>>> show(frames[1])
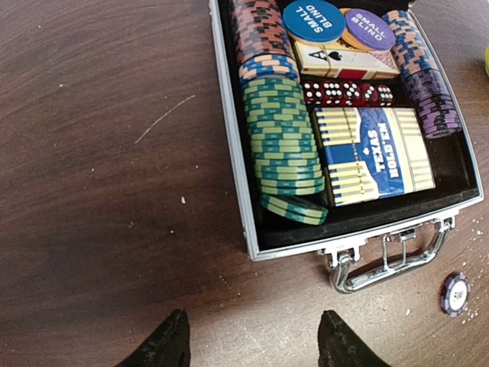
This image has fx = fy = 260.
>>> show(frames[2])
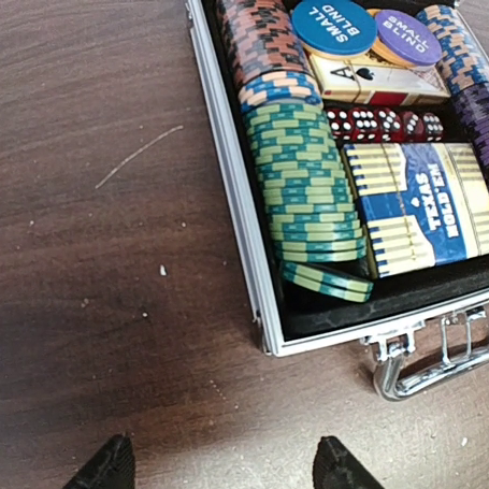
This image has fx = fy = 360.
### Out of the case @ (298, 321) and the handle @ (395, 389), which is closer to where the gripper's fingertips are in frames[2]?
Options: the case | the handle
the case

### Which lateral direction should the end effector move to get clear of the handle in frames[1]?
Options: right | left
left

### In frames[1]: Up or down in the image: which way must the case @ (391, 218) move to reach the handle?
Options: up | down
down

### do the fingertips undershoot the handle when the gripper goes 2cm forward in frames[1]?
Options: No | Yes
Yes

